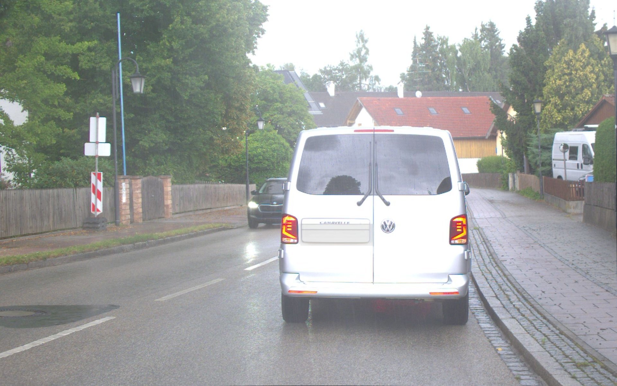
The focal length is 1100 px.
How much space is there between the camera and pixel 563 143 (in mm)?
43660

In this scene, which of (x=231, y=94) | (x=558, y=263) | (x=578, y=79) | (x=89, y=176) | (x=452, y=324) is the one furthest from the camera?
(x=578, y=79)

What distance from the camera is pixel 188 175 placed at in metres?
40.2

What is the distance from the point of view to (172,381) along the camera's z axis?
811 centimetres

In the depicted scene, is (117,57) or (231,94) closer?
(117,57)

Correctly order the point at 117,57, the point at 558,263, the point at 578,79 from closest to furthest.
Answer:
the point at 558,263 → the point at 117,57 → the point at 578,79

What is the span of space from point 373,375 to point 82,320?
4.06 m

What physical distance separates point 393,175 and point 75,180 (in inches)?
813

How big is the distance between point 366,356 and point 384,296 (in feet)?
1.97

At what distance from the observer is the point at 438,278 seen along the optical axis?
10.1 meters

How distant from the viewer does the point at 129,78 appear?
33505 millimetres

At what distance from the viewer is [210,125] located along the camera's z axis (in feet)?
125

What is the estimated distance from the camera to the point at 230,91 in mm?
42270

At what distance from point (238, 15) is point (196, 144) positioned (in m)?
4.72

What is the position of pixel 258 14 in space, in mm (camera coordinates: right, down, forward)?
(-1894, -6882, 43885)

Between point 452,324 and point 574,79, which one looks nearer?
point 452,324

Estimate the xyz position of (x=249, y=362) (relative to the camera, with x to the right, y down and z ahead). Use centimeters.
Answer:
(-48, 145, 929)

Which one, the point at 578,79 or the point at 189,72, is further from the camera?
the point at 578,79

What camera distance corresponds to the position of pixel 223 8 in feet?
122

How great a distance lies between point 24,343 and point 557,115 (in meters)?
41.2

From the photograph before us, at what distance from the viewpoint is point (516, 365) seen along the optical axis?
8792 mm

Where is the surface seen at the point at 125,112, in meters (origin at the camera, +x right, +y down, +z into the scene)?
(-5.09, -2.12, 30.90)

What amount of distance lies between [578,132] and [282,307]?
3416 cm
